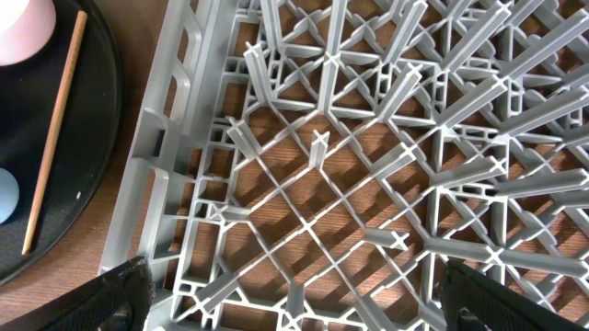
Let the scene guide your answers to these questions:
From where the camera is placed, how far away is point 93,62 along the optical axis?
30.2 centimetres

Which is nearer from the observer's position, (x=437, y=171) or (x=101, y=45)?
(x=437, y=171)

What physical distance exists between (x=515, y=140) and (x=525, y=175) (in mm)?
31

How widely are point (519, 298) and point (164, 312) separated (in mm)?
237

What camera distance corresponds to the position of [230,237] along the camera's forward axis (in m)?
0.265

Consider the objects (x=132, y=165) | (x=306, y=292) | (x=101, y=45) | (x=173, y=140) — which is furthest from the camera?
(x=101, y=45)

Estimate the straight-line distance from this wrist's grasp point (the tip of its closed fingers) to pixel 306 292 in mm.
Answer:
176

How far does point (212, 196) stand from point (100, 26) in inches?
8.32

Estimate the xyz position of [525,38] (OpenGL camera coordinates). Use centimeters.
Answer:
(21.7, 11.8, -27.5)

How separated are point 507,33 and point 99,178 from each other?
400 millimetres

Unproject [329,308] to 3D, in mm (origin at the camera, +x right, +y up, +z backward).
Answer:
(32, -121, -251)

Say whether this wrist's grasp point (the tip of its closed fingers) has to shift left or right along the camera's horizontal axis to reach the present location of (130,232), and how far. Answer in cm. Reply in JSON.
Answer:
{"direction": "left", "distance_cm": 9.6}

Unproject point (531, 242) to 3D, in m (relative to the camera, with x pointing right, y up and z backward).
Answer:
(0.202, -0.065, -0.250)

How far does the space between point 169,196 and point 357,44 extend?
0.713ft

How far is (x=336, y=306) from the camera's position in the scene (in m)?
0.251

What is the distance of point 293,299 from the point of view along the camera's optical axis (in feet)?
0.648

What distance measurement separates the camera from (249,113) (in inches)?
10.73

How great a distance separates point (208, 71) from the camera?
0.801 ft

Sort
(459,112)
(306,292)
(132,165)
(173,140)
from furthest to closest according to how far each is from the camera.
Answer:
(306,292)
(459,112)
(173,140)
(132,165)

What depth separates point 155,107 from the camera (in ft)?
0.603

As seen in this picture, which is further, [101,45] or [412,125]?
[101,45]

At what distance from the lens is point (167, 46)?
192mm

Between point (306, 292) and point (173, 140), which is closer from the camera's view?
point (173, 140)

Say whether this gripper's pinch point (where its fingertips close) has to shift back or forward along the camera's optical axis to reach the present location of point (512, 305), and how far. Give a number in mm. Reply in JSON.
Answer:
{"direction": "back", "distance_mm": 29}

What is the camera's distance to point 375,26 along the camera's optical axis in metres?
0.285

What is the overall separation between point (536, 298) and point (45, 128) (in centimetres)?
46.5

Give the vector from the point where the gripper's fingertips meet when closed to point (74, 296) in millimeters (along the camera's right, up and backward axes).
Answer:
(-49, 5, 29)
